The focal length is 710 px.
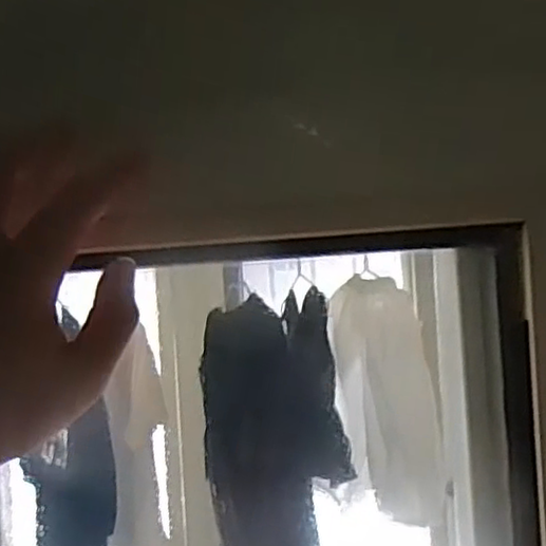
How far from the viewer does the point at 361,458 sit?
1411 mm

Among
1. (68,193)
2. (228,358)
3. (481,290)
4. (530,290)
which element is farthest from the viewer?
(228,358)

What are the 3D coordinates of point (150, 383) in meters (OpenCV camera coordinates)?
(-0.222, 0.201, 1.265)

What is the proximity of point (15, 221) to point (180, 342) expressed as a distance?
5.004 feet

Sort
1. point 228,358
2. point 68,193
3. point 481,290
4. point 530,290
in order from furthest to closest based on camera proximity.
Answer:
1. point 228,358
2. point 481,290
3. point 530,290
4. point 68,193

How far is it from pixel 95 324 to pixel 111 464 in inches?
39.39

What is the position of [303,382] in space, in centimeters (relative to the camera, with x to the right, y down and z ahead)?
(5.5, 20.0, 128.2)

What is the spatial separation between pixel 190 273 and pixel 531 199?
149.0 cm

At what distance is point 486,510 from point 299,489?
920 millimetres

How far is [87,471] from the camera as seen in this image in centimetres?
124.0

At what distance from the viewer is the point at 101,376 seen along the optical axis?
0.305 m

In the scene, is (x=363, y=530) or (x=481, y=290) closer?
(x=481, y=290)

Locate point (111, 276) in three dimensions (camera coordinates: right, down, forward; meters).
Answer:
(-0.074, 0.002, 0.323)

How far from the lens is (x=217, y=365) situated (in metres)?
1.441

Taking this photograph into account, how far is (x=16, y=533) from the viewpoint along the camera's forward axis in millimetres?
1841

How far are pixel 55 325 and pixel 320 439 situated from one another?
3.321 ft

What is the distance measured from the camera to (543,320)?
34.0 centimetres

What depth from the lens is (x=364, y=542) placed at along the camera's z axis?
1.512m

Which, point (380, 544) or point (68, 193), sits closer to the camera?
point (68, 193)

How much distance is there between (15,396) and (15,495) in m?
1.741

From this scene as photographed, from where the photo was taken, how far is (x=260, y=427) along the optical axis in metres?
1.338

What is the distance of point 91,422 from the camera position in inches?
48.98
